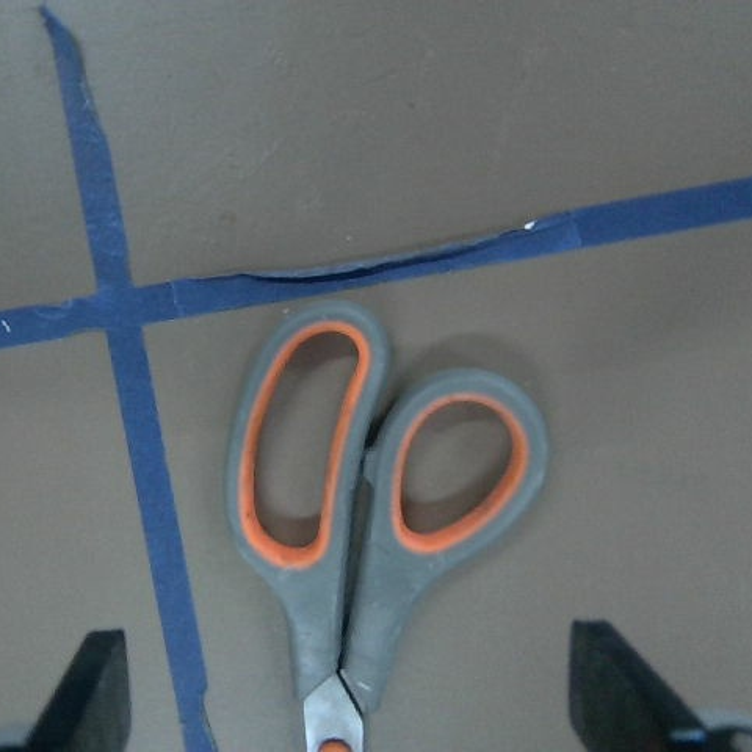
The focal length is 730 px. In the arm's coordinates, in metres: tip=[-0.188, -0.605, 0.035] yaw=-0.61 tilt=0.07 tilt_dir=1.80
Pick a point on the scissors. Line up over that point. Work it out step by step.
Scissors: at (375, 517)
Where the gripper would land: (343, 594)
Error right in the image ≈ 0.008 m
Error up in the image ≈ 0.019 m
Image right, in the arm's axes = (cos(yaw), sin(yaw)) = (cos(-0.61), sin(-0.61)) = (0.820, -0.573)
Image up, in the arm's axes = (-sin(yaw), cos(yaw)) = (0.573, 0.820)
Move = error right × image right + error up × image up = 0.008 × (0.820, -0.573) + 0.019 × (0.573, 0.820) = (0.017, 0.011) m
New position = tip + move = (-0.188, -0.605) + (0.017, 0.011) = (-0.171, -0.594) m
Length of the move = √(0.017² + 0.011²) = 0.02025 m
Lined up already (within 0.02 m)? 0.02025 ≥ 0.02, so no
